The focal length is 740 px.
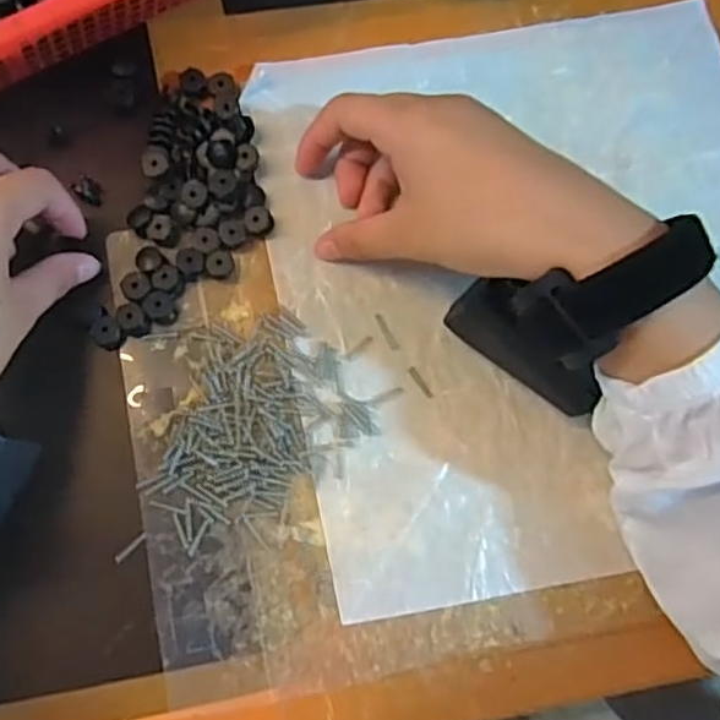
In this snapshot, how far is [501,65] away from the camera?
39.1 cm

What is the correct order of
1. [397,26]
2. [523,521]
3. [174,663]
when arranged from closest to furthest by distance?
[174,663] → [523,521] → [397,26]

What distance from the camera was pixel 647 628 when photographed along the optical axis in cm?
34.8

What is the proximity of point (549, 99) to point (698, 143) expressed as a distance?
3.05 inches

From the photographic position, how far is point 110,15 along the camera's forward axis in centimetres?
33.4

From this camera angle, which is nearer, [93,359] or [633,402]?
[633,402]

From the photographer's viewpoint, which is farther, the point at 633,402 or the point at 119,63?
the point at 119,63

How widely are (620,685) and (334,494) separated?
13.9 centimetres

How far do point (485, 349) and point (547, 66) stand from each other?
0.531 ft

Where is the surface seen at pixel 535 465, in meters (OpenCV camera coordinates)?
(0.075, 0.045, 0.353)

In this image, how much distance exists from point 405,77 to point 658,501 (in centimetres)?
23.1

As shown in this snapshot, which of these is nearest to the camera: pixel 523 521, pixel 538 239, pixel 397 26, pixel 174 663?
pixel 538 239

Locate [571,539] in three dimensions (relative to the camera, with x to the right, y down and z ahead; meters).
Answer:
(0.089, 0.076, 0.351)

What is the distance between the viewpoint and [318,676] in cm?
32.4

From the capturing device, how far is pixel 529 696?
13.28 inches

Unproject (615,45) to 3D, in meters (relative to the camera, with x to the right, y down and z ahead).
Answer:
(0.132, -0.169, 0.405)

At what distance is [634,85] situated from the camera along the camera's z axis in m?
0.40

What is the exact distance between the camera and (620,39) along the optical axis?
1.330 feet

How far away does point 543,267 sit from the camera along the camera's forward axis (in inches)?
11.17

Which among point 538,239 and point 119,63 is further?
point 119,63

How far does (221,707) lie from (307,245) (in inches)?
8.13

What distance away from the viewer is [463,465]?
1.143 ft

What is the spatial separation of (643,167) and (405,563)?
227 millimetres
